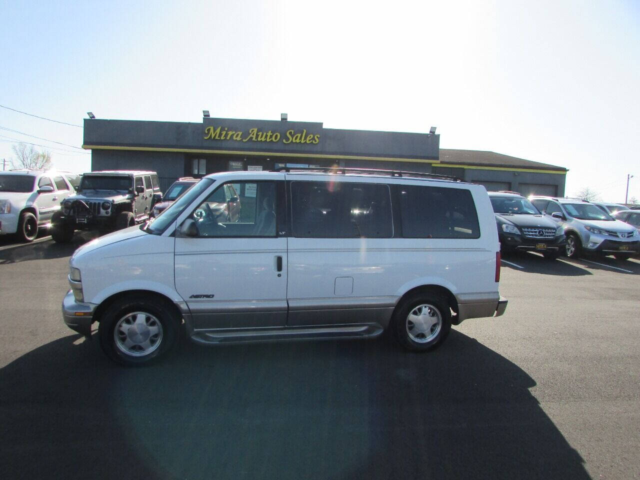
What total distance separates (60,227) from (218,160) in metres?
15.8

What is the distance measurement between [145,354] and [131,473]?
177 centimetres

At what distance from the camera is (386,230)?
17.0 feet

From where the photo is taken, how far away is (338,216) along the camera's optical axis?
16.5 ft

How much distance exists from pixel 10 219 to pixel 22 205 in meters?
0.58

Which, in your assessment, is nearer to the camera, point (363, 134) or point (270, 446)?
point (270, 446)

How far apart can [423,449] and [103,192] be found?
12226mm

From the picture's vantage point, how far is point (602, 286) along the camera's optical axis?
10461 mm

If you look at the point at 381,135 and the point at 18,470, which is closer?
the point at 18,470

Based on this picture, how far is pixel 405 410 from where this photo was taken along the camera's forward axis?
4047 mm

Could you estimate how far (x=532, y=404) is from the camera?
4289mm

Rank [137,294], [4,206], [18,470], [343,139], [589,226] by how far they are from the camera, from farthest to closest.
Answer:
[343,139] → [589,226] → [4,206] → [137,294] → [18,470]

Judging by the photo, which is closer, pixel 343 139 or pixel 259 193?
pixel 259 193

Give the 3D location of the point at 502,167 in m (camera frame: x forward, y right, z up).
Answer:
(29.86, 11.71, 4.66)

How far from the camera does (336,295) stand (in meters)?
4.97

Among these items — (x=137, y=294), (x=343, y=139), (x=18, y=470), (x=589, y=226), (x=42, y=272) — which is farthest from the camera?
(x=343, y=139)

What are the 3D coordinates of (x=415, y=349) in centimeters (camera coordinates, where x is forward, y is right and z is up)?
(534, 110, -126)

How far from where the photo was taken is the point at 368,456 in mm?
3342

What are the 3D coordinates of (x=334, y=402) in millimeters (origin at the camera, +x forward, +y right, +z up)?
(4148, 127, -1444)

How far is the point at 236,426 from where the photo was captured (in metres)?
3.68

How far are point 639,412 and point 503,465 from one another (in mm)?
1862

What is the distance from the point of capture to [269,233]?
4.82 metres

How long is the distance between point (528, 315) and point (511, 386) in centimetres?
314
